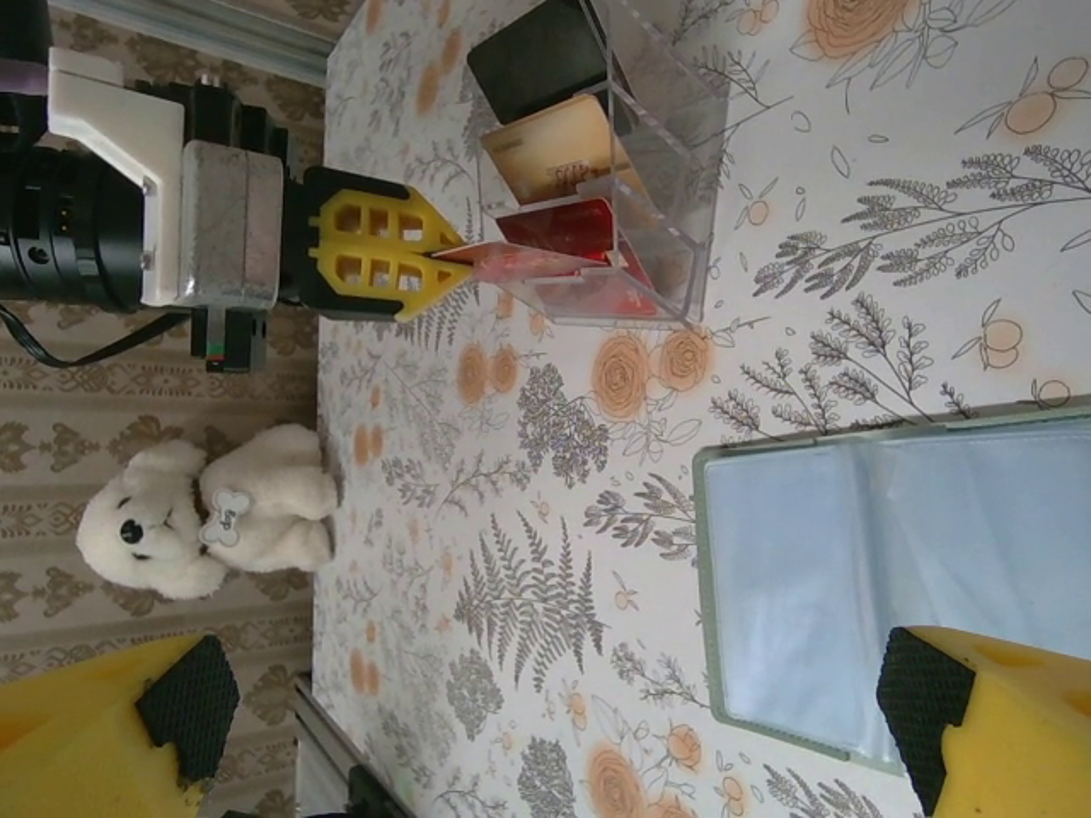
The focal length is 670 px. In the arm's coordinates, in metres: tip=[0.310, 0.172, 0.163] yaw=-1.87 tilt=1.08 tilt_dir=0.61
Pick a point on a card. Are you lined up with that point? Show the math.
Card: at (554, 149)
Where the gripper would land if it went straight down: (1009, 578)
Gap right in the picture ~ -0.126 m
Gap up in the picture ~ 0.163 m
Picture right, in the arm's axes = (cos(yaw), sin(yaw)) = (cos(-1.87), sin(-1.87)) = (-0.295, -0.956)
Picture up, in the arm's axes = (-sin(yaw), cos(yaw)) = (0.956, -0.295)
Move = gap right * picture right + gap up * picture up = -0.126 * (-0.295, -0.956) + 0.163 * (0.956, -0.295) = (0.193, 0.072) m
Target = tip + move = (0.310, 0.172) + (0.193, 0.072) = (0.503, 0.244) m
Length of the move = sqrt(0.193**2 + 0.072**2) = 0.206 m
Lined up (within 0.02 m)? 0.206 >= 0.02, so no
